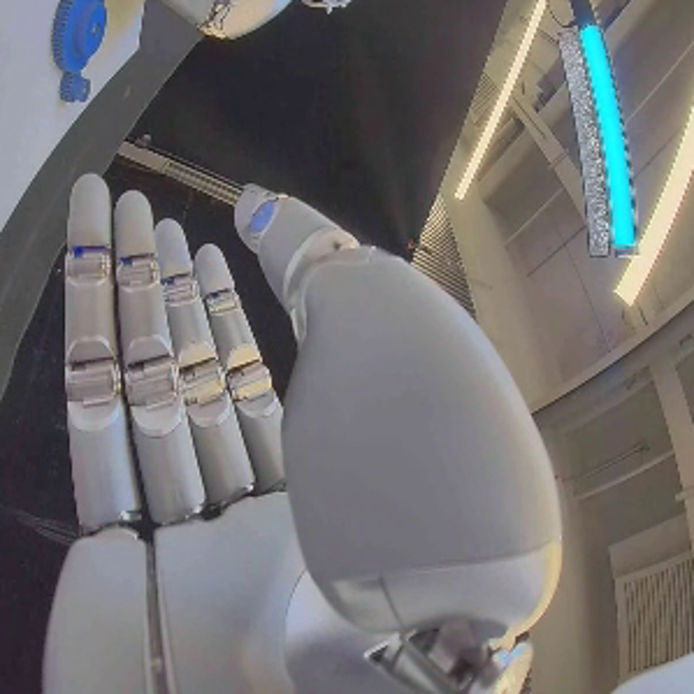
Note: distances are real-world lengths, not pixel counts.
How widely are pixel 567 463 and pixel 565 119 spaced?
7.219ft

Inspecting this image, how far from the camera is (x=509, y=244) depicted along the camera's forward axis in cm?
255.0

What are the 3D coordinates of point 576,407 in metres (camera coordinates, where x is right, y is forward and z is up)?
(1.452, 1.697, -0.337)

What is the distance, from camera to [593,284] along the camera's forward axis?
6.554ft

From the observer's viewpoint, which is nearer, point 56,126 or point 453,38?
point 56,126

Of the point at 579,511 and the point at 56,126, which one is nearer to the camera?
the point at 56,126

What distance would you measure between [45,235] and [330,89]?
942 mm

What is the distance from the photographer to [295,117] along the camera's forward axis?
3.016ft

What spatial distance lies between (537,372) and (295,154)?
2.077m

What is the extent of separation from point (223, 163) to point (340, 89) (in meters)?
0.451

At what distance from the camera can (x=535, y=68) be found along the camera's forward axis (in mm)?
2163

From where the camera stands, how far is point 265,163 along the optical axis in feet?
3.277

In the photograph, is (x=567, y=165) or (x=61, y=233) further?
(x=567, y=165)

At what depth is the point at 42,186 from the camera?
6.66 inches

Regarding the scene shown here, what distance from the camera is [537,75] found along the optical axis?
7.071 feet

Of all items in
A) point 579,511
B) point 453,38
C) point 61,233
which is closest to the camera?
point 61,233

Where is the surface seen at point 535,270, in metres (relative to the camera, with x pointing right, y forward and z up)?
(1.602, 2.370, 0.478)

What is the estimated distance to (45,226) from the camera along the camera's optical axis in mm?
193

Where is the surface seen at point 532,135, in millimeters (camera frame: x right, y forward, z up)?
(1572, 2099, 1337)

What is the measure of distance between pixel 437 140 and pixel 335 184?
438mm

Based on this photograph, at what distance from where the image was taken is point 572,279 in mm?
2130

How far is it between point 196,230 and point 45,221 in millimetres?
752

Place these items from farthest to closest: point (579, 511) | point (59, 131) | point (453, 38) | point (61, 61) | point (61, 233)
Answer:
point (579, 511)
point (453, 38)
point (61, 233)
point (59, 131)
point (61, 61)
